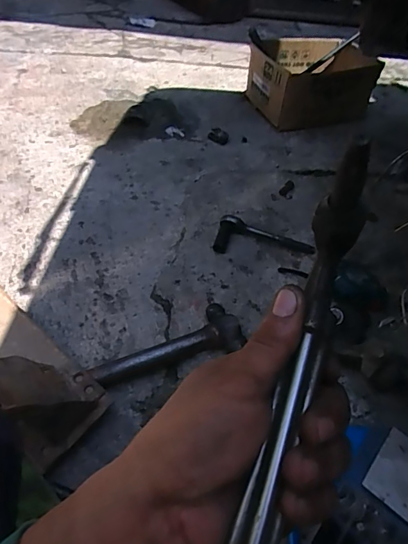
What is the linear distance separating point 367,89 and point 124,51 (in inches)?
38.82

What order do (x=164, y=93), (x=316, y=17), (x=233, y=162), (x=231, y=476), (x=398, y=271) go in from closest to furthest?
(x=231, y=476) → (x=398, y=271) → (x=233, y=162) → (x=164, y=93) → (x=316, y=17)

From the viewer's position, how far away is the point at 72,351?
0.726 metres

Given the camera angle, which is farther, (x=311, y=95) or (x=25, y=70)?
(x=25, y=70)

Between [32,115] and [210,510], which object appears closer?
[210,510]

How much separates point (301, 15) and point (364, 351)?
222.6 centimetres

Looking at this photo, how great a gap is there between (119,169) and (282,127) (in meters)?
0.544

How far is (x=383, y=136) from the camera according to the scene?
1171 mm

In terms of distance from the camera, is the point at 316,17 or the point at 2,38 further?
the point at 316,17

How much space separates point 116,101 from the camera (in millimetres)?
1403

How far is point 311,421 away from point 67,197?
954 millimetres

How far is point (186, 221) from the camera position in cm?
93.0

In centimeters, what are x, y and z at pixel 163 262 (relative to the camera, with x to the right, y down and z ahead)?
(-8.6, -2.0, 87.5)

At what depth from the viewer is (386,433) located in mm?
570

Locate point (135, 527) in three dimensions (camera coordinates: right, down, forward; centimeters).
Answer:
(-2.9, 10.9, 17.7)

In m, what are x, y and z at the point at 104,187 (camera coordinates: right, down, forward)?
(-0.255, -0.216, 1.063)

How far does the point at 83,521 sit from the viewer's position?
0.596ft

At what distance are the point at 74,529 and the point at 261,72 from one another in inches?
54.85

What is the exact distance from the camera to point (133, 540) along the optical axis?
0.177m

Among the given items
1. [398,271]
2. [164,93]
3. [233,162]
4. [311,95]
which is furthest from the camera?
[164,93]

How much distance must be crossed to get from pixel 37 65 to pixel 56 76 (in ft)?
0.499

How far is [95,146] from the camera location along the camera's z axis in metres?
1.197

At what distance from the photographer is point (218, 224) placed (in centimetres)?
89.4
